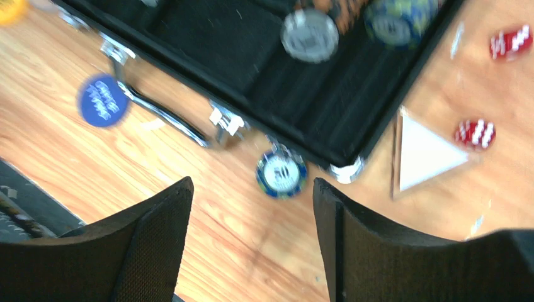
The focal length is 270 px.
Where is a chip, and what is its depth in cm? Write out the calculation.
Location: (281, 170)
Edge pixels: (257, 165), (304, 184)
Span in the image = √((304 − 257)² + (184 − 165)²) = 51 px
Physical span ≈ 4.0 cm
Depth = focal length × physical span / span in the image = 270 × 4.0 / 51 = 21.2 cm
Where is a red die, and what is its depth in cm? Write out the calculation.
Location: (475, 133)
Edge pixels: (470, 148), (480, 119)
Span in the image = √((480 − 470)² + (148 − 119)²) = 31 px
Physical span ≈ 2.2 cm
Depth = focal length × physical span / span in the image = 270 × 2.2 / 31 = 19.2 cm
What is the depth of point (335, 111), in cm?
20.8
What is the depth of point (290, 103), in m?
0.210
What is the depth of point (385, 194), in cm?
20.7
